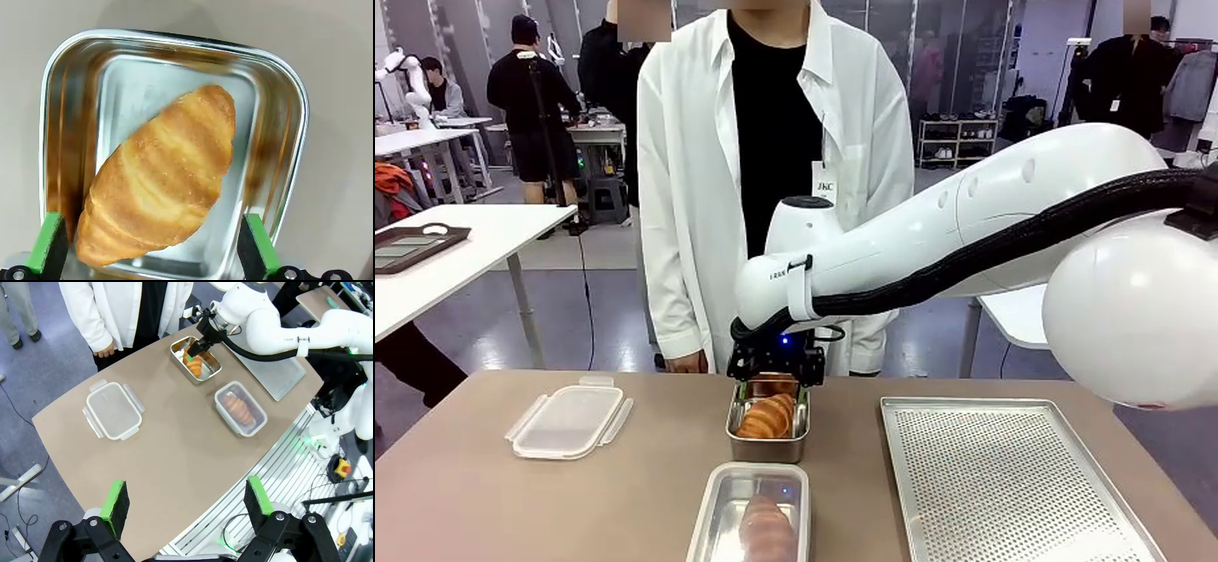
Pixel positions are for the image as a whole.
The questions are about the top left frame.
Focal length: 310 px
Can you tell whether the bread located at <159, 174> is broader than 20 cm? Reply YES or NO. -> NO.
the depth at the bread located at <159, 174>? Tell me briefly. -> Depth: 15.7 cm.
